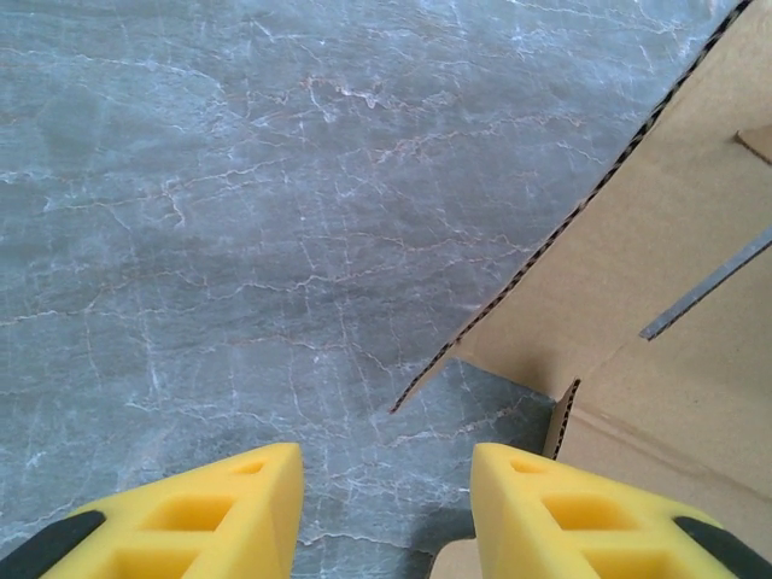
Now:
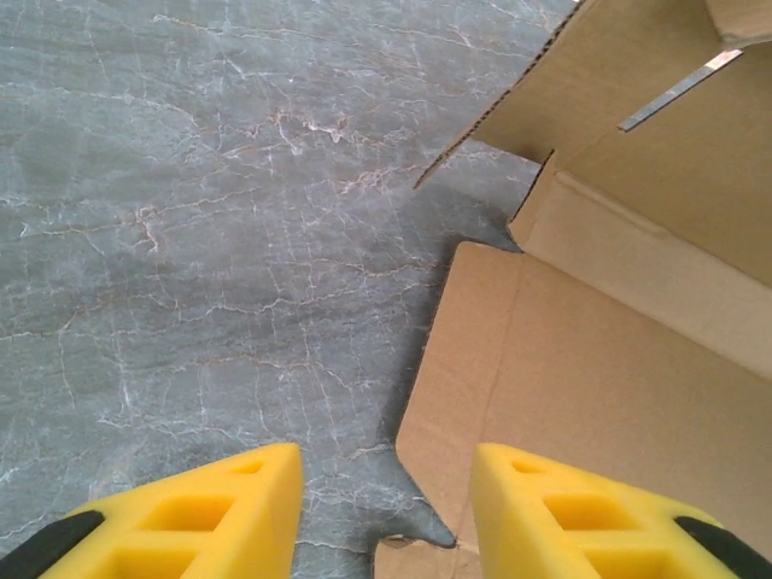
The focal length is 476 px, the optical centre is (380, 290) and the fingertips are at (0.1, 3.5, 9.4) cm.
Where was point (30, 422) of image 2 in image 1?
[57, 405]
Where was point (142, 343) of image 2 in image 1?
[170, 322]
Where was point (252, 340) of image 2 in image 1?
[285, 320]
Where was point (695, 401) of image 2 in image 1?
out of view
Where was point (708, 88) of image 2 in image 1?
out of view
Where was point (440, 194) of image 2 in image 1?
[485, 163]
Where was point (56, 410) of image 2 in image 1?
[82, 392]
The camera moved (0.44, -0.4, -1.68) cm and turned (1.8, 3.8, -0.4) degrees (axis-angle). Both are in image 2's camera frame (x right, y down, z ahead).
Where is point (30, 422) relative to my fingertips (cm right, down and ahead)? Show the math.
Same point in image 1: (57, 405)
Lens distortion: small
Corrected for the turn = (57, 405) rotated by (-1.8, -3.8, 0.4) degrees = (5, 425)
Parallax in x = 5 - 30 = -25 px
Pixels from centre = 5 - 380 = -375 px
Depth = (focal length × move right - pixels from centre × move ahead) / parallax = (476 × 0.44 - (-375) × (-1.68)) / (-25) = (209.44 - 630) / (-25) = -420.56 / (-25) = 16.8 cm
Right of the camera ≈ -12.5 cm
Down from the camera ≈ 4.7 cm
Offset = (right, down, depth) - fingertips = (-12.5, 4.7, 16.8) - (0.1, 3.5, 9.4) = (-12.6, 1.2, 7.4) cm
Is that point where the fingertips would close? no
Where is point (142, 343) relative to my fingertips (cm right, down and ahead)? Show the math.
Same point in image 1: (170, 322)
Lens distortion: small, but the shift is too small to rely on once the turn is undone
Estimated depth ≈ 19.2 cm
Right of the camera = (x - centre x) × depth / focal length = (142 - 380) × 19.2 / 476 = -9.6 cm
Down from the camera = (y - centre y) × depth / focal length = (343 - 290) × 19.2 / 476 = 2.1 cm
Offset = (right, down, depth) - fingertips = (-9.6, 2.1, 19.2) - (0.1, 3.5, 9.4) = (-9.7, -1.4, 9.8) cm
Is that point where the fingertips would close? no
